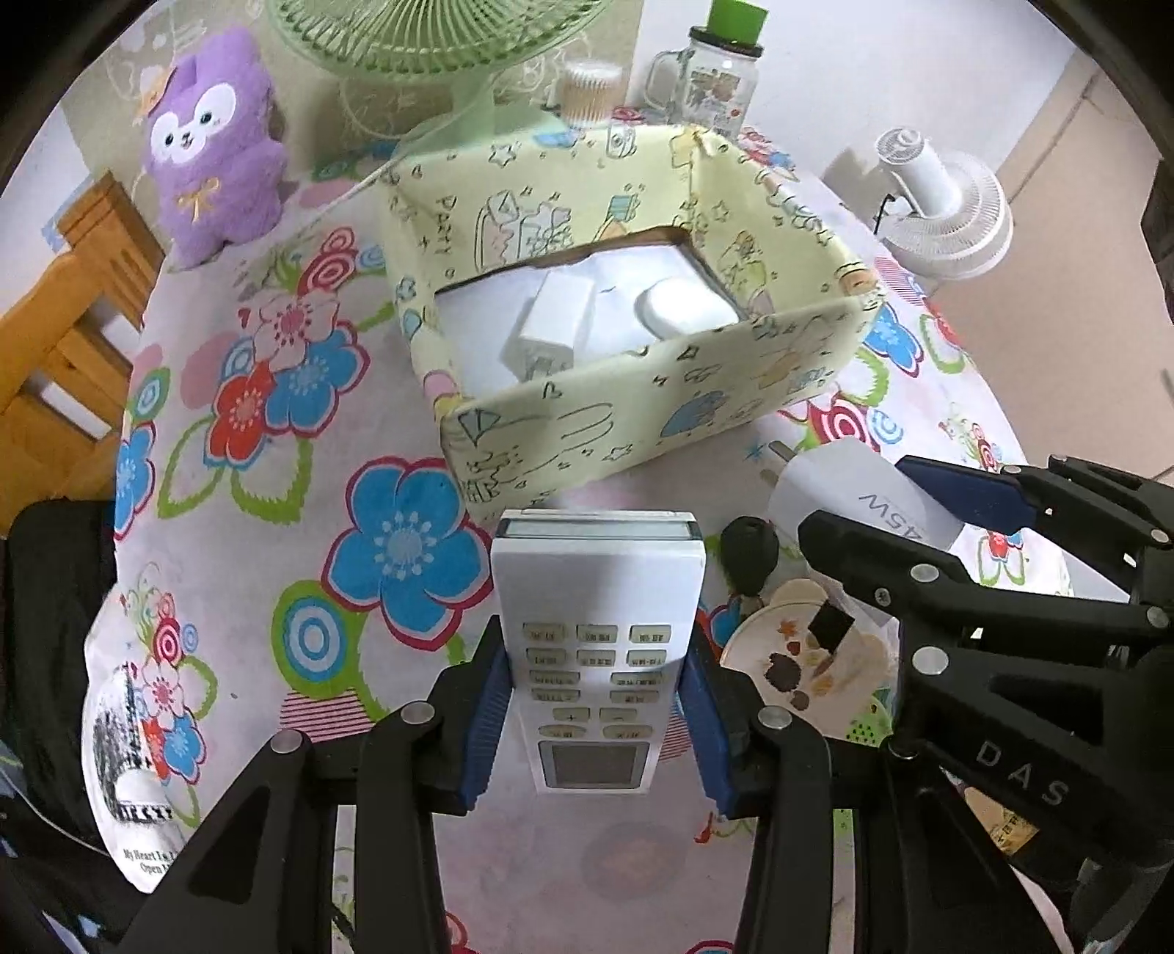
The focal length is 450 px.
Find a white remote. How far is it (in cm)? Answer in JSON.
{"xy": [596, 591], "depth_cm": 9.2}
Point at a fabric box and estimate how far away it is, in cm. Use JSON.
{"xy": [478, 210], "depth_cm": 18.7}
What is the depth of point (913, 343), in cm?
28.8
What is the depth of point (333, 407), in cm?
21.6
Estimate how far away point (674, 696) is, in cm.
11.0
